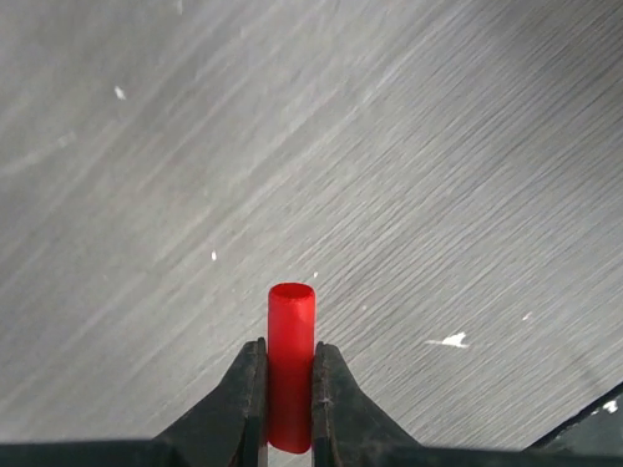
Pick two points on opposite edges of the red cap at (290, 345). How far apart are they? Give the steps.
Physical span ≈ 4.1 cm
Opposite edges: (287, 451), (292, 283)
Span in the image = √((292 - 287)² + (451 - 283)²) = 168 px
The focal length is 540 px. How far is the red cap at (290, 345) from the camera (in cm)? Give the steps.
Distance = focal length · physical span / span in the image = 540 · 4.1 / 168 = 13.2 cm
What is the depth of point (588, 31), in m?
0.208
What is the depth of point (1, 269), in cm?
21.9
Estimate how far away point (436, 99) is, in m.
0.212
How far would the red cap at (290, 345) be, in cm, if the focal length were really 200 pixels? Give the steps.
Distance = focal length · physical span / span in the image = 200 · 4.1 / 168 = 4.9 cm
